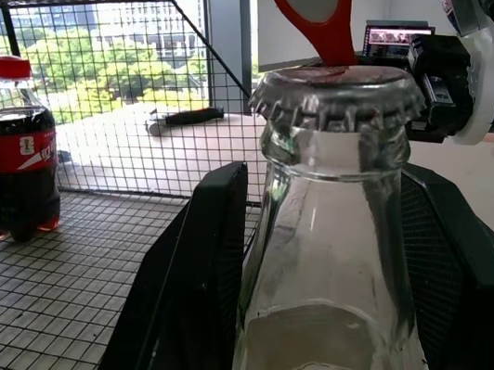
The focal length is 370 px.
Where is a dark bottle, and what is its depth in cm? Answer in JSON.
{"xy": [20, 154], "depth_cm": 29.0}
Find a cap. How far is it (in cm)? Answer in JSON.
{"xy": [355, 98], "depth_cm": 6.8}
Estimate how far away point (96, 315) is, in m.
0.23
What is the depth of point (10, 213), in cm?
30.3
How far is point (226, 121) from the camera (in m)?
0.68
